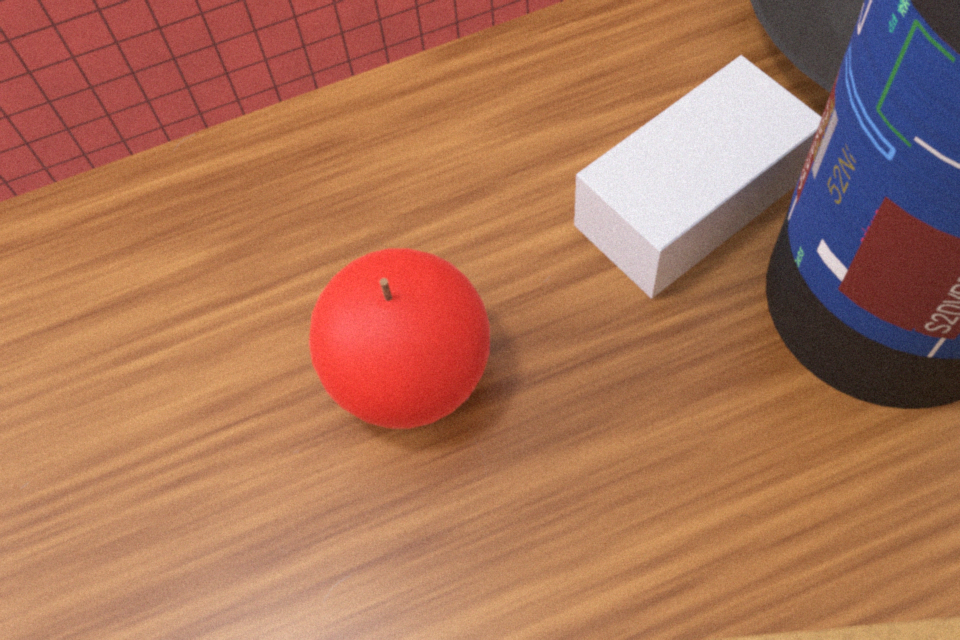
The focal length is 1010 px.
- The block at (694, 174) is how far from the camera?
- It's roughly 351 mm from the lens.
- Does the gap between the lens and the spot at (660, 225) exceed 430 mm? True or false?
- false
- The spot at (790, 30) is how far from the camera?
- Somewhere near 399 mm.
